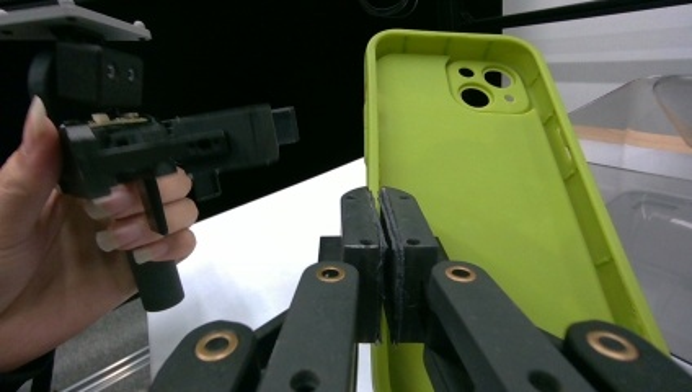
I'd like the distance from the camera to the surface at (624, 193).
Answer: roughly 0.300 meters
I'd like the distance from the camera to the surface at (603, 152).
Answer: roughly 0.272 meters
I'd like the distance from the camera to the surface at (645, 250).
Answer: roughly 0.243 meters
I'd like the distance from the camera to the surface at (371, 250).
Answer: roughly 0.068 meters
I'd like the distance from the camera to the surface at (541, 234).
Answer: roughly 0.117 meters
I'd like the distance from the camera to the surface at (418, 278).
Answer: roughly 0.067 meters
